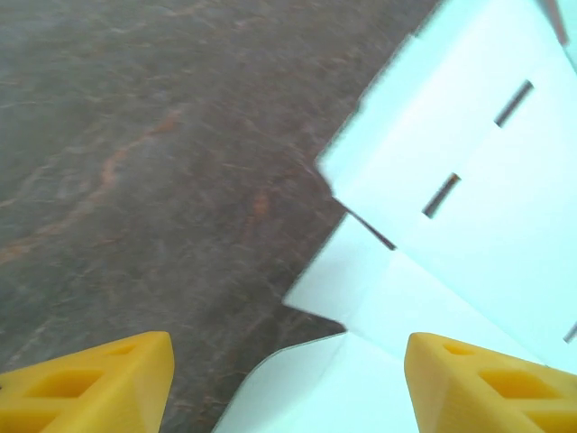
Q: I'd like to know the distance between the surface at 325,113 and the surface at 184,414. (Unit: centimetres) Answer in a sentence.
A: The actual distance between the surface at 325,113 and the surface at 184,414 is close to 28.5 centimetres.
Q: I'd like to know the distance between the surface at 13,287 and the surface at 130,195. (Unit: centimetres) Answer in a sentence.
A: The actual distance between the surface at 13,287 and the surface at 130,195 is close to 8.7 centimetres.
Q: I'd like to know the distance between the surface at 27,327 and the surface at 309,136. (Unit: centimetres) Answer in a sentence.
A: The actual distance between the surface at 27,327 and the surface at 309,136 is close to 25.9 centimetres.
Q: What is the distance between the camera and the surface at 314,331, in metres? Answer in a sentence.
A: Along the camera's viewing axis, the surface at 314,331 is 0.258 metres out.
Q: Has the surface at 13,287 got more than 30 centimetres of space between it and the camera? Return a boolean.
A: false
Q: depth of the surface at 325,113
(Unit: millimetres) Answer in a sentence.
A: The surface at 325,113 lies at roughly 357 millimetres from the camera.
